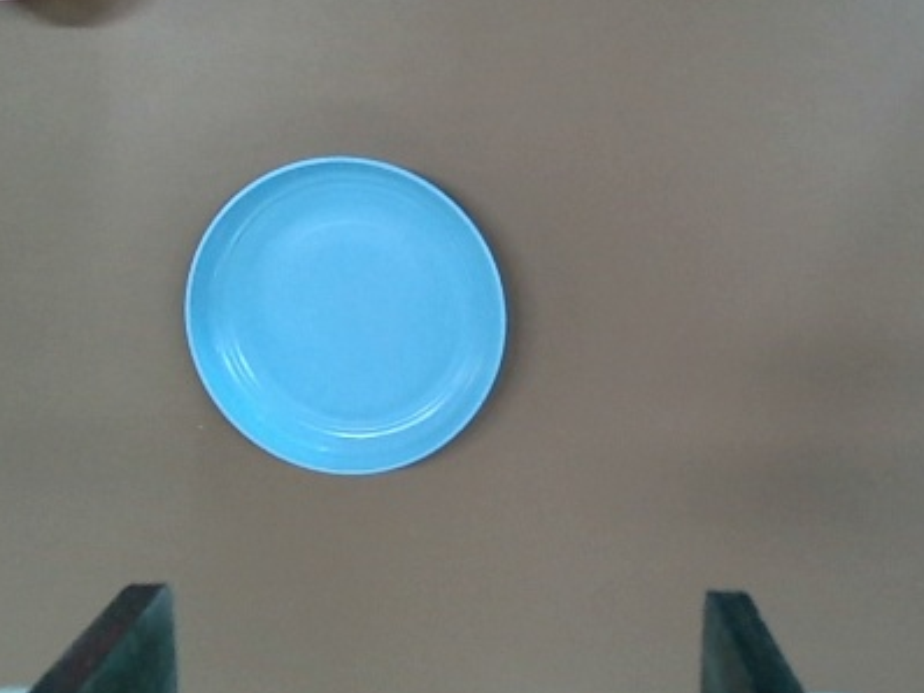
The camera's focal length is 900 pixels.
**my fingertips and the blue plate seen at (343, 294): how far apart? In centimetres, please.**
The blue plate seen at (343, 294) is 42.3 cm away.

